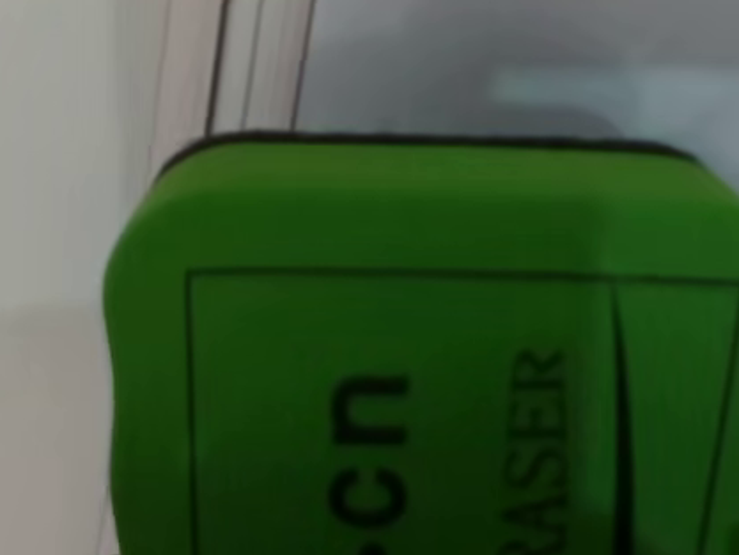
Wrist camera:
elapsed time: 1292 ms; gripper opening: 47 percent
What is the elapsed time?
1292 ms
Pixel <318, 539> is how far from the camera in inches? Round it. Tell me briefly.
I'd estimate 4 inches.
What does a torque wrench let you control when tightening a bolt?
It lets you control how much turning force is applied to the bolt.
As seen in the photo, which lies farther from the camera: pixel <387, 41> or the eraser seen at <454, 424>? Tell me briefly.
Looks like pixel <387, 41>.
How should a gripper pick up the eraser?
Grip it gently by its opposite sides.
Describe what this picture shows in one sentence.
A close-up of a green eraser with dark printed lettering and a thin dark outline, in front of a blurry pale and grey background.
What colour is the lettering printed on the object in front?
The lettering is black or very dark.
